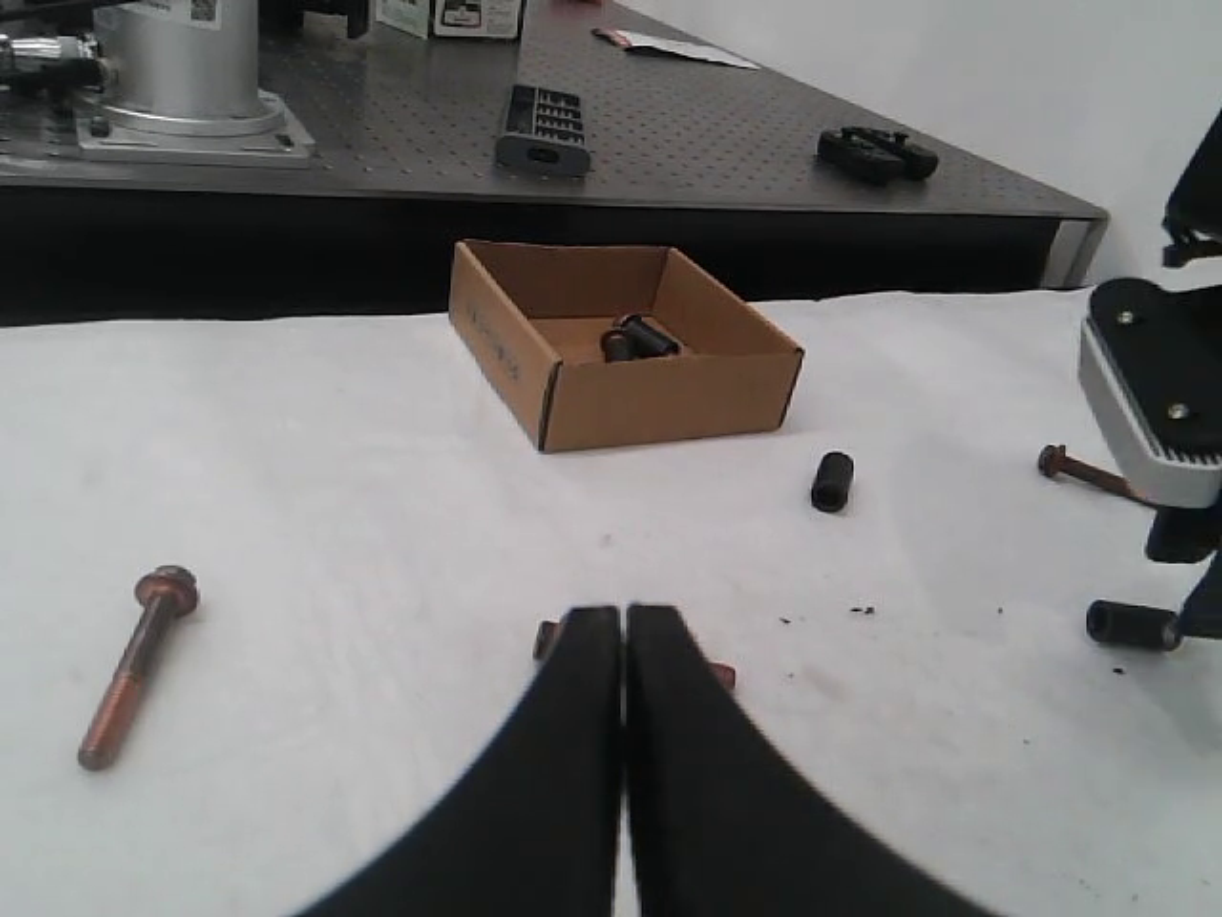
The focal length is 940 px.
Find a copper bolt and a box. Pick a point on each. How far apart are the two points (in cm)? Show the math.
Copper bolt: at (167, 593), depth ≈ 32.8 cm
Box: at (545, 362), depth ≈ 45.6 cm
Difference across the image ≈ 14.9 cm
Depth difference = 45.6 − 32.8 = 12.8 cm
Straight-line distance = √(difference across the image² + depth difference²) = √(14.9² + 12.8²) = 19.6 cm
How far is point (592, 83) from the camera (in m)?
1.03
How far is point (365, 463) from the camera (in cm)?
43.6
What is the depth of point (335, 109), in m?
0.74
